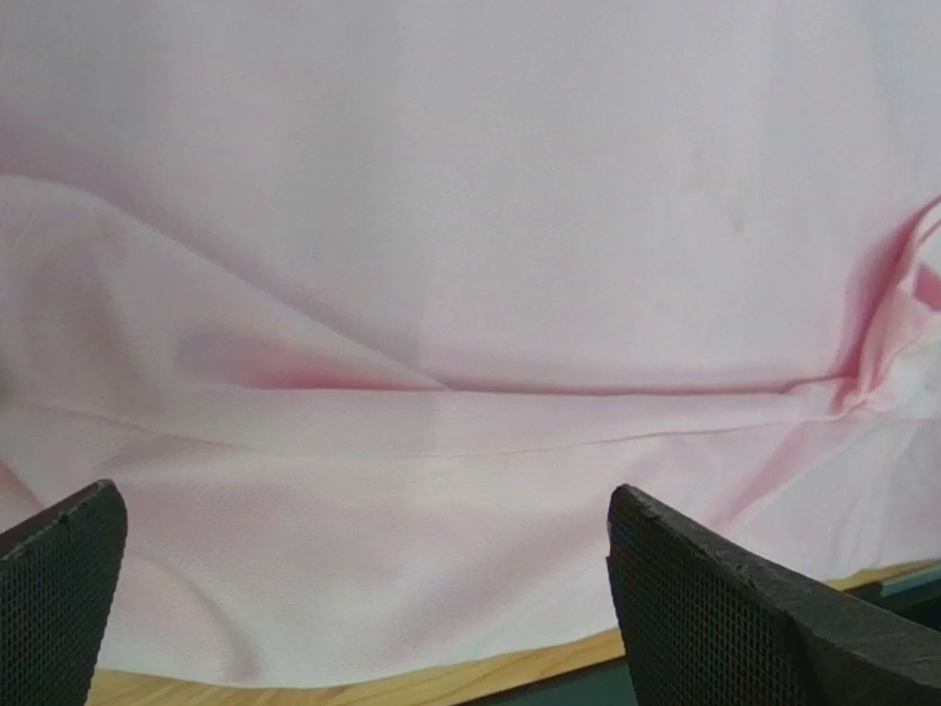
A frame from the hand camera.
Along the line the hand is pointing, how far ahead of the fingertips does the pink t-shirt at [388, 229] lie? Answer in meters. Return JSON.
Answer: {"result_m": 0.09}
